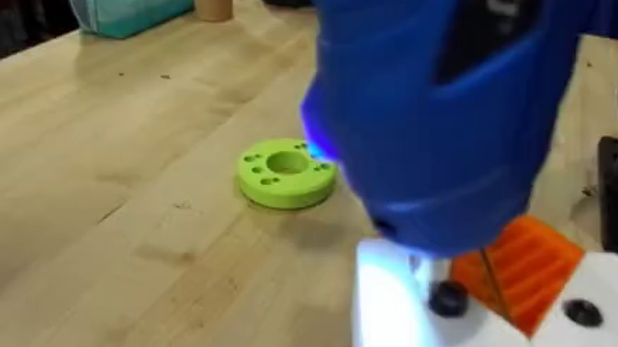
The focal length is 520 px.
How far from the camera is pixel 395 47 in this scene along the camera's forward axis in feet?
0.239

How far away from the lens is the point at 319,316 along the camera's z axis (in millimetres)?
346

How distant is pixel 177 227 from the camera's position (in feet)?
1.359

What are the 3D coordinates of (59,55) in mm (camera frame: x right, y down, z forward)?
(-312, -148, 666)

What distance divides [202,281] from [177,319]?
3.5 cm

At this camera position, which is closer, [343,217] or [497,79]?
[497,79]

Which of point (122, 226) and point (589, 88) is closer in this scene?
point (122, 226)

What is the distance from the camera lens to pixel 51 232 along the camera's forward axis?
0.406 meters

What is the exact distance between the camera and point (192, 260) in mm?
386

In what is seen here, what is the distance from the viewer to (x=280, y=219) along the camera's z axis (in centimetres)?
42.7

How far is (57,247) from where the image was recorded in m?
0.392

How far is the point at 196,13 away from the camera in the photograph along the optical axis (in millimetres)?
813

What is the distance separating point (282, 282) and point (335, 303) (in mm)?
41

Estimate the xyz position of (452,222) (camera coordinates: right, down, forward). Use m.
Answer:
(0.025, 0.008, 0.089)

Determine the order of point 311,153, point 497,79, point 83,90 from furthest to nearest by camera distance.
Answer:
point 83,90
point 311,153
point 497,79

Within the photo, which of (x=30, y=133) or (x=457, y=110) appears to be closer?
(x=457, y=110)

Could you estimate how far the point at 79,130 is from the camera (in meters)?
0.526

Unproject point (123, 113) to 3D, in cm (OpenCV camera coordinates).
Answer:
(-19.5, -6.3, 55.7)

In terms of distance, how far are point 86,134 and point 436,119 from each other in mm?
505

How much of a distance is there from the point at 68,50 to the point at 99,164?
27.6cm

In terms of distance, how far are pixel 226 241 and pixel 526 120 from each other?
345 millimetres

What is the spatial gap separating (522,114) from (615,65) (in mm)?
785

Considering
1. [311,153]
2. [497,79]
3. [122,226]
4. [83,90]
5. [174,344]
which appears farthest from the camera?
[83,90]
